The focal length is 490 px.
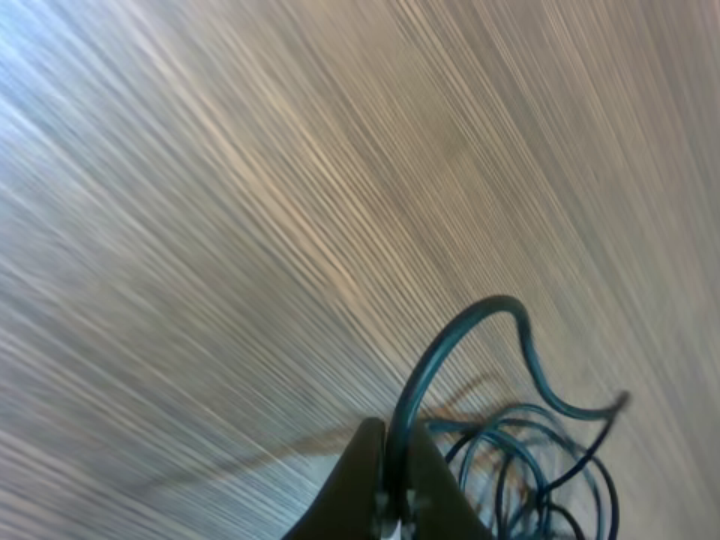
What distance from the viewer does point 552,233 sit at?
10.44 inches

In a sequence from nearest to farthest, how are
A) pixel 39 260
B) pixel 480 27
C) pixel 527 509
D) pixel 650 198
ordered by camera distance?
1. pixel 39 260
2. pixel 480 27
3. pixel 527 509
4. pixel 650 198

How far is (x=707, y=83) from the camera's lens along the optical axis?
1.130 feet

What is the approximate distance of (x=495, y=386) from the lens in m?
0.25

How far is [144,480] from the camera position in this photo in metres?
0.17

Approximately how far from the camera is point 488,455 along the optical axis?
0.828 ft

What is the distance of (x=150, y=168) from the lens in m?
0.16

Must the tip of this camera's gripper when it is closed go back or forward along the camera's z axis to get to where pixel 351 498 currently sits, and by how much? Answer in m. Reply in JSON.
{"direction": "back", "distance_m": 0.032}

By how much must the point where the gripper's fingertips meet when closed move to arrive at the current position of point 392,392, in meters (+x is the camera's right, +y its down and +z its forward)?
(0.008, 0.021, 0.122)

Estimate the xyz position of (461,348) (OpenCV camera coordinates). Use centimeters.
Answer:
(5.0, 3.9, 23.5)

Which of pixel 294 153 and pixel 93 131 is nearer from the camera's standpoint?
pixel 93 131

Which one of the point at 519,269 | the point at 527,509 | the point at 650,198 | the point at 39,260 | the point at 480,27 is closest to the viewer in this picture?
the point at 39,260

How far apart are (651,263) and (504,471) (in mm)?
181

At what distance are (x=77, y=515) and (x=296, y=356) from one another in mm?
84

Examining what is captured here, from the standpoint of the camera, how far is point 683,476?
0.38 meters

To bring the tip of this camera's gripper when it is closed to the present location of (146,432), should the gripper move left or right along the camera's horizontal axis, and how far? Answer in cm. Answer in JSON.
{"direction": "left", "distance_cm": 7.7}

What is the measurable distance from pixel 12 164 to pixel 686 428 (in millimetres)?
459

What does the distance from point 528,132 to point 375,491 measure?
0.744ft

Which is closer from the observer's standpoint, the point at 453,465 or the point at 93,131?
the point at 93,131

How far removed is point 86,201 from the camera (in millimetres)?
152

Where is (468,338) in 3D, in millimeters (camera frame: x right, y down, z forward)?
(54, 34, 238)

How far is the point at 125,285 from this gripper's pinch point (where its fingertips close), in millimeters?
107

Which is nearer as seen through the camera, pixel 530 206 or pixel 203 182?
pixel 203 182

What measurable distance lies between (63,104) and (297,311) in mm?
99

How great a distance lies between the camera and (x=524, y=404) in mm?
263

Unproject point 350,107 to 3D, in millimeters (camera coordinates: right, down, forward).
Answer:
(-4, -65, 195)

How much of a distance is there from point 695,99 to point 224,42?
13.44 inches
